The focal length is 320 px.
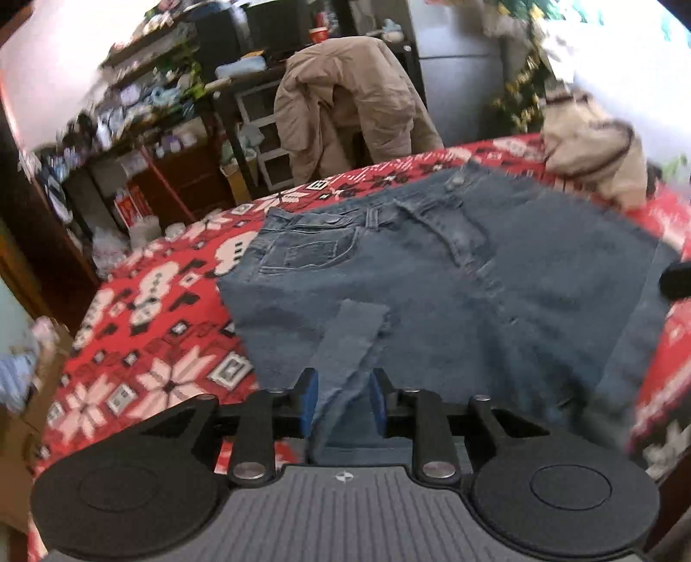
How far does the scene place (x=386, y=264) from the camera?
291mm

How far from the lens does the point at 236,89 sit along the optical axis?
1205 millimetres

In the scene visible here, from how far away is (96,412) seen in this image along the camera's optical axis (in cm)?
23.9

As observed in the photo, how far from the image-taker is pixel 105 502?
0.04m

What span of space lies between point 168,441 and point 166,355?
0.834 feet

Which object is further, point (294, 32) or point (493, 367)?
point (294, 32)

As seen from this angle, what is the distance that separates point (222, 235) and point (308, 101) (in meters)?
0.77

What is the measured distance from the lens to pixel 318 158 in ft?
3.61

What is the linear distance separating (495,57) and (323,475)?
1.89 metres

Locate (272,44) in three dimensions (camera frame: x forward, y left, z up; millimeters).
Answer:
(1343, 413, 1440)

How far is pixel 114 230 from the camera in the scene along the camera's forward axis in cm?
167.3

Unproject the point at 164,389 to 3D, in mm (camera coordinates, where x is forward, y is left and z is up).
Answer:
(248, 162, -79)

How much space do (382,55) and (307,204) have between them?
2.537 ft

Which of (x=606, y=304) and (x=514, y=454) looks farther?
(x=606, y=304)

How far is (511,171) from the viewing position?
1.339 ft

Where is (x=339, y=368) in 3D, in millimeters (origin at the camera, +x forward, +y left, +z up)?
(213, 4, -45)

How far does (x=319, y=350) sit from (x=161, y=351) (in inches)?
6.99

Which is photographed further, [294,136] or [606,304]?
[294,136]

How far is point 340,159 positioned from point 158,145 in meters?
1.10

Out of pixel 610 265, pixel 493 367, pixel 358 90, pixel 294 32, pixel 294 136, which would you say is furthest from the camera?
pixel 294 32

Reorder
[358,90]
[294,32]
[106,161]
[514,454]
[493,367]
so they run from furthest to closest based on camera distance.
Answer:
[106,161] → [294,32] → [358,90] → [493,367] → [514,454]

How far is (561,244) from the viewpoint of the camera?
0.26 meters

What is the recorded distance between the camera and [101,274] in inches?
62.10
